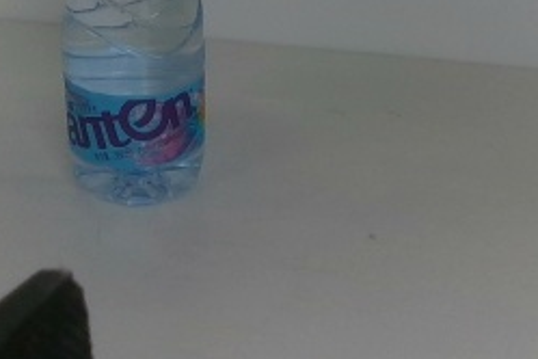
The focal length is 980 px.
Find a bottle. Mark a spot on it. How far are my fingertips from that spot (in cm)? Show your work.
Where the fingertips would meet: at (390, 332), depth ≈ 11.9 cm
Bottle: at (135, 18), depth ≈ 44.4 cm
Ahead = object depth - fingertip depth = 44.4 - 11.9 = 32.5 cm
Right of the fingertips ≈ -9.8 cm
Down from the fingertips ≈ -5.6 cm
Total distance = √(ahead² + right² + down²) = √(32.5² + (-9.8)² + (-5.6)²) = 34.4 cm
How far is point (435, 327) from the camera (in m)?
0.410
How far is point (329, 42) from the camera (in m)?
0.674
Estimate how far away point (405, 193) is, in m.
0.508
